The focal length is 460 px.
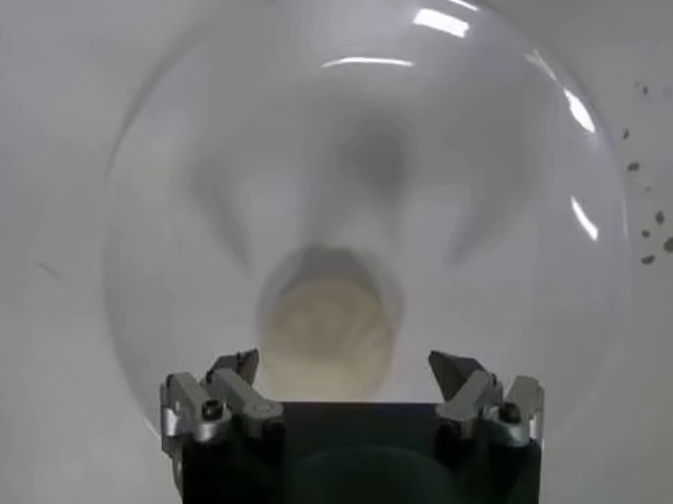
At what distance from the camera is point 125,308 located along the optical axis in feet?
0.851

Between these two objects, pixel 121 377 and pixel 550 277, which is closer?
pixel 121 377

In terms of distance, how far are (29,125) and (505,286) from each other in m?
0.307

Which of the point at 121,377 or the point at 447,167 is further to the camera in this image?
the point at 447,167

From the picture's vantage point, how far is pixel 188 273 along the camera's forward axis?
0.885ft

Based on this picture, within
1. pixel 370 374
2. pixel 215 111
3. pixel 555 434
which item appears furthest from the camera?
pixel 555 434

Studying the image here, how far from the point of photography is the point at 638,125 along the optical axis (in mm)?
304

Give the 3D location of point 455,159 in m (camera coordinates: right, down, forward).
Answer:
(0.075, -0.058, 0.288)

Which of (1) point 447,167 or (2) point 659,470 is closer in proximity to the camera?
(1) point 447,167

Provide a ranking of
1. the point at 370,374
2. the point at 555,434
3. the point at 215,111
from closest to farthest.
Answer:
1. the point at 215,111
2. the point at 370,374
3. the point at 555,434

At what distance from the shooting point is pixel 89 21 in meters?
0.260

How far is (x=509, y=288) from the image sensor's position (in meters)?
0.299

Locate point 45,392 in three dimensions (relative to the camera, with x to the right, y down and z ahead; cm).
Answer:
(-17.9, 8.7, 27.3)

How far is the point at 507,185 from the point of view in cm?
29.2

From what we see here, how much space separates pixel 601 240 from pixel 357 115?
178 mm

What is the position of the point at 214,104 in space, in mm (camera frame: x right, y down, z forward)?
(-69, -83, 255)

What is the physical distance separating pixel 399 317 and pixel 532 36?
198 mm

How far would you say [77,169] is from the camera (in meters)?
0.265

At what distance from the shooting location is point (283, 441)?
145mm

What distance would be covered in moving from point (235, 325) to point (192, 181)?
9.0 centimetres

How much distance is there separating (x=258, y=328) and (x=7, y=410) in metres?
0.162

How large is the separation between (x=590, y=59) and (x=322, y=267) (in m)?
0.219

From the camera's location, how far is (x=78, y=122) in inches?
10.34
